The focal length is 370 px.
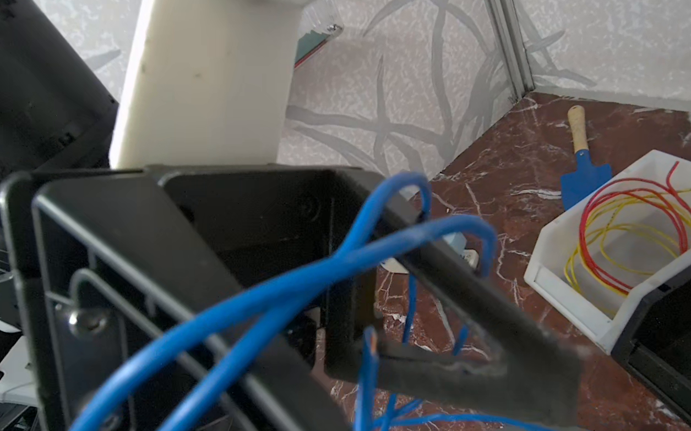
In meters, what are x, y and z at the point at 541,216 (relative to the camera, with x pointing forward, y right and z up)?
(0.544, 0.280, -0.004)

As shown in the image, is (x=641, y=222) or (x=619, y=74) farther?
(x=619, y=74)

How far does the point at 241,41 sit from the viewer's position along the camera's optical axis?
99mm

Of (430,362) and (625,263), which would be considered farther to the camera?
(625,263)

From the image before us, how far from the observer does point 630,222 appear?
431 millimetres

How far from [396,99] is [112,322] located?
717 millimetres

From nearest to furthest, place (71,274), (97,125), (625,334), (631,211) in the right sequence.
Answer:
(71,274) → (97,125) → (625,334) → (631,211)

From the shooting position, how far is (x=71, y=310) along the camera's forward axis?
7.0 centimetres

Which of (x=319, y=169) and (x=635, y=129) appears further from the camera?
(x=635, y=129)

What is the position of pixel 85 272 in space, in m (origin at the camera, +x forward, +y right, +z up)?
(0.066, -0.047, -0.010)

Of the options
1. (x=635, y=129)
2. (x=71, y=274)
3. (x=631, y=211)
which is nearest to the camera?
(x=71, y=274)

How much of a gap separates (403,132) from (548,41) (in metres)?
0.293

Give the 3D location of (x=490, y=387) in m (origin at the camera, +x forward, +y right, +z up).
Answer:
(0.080, 0.032, -0.036)

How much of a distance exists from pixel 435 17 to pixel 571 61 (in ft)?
0.823

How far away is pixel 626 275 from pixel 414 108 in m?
0.462

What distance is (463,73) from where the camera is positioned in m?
0.771

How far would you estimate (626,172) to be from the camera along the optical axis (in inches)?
16.73

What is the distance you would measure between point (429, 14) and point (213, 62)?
0.703m

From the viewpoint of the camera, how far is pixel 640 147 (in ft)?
1.766

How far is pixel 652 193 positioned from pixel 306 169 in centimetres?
44.8

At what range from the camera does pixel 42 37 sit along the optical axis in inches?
5.33

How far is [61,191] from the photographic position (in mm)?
68

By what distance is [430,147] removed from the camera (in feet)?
2.627
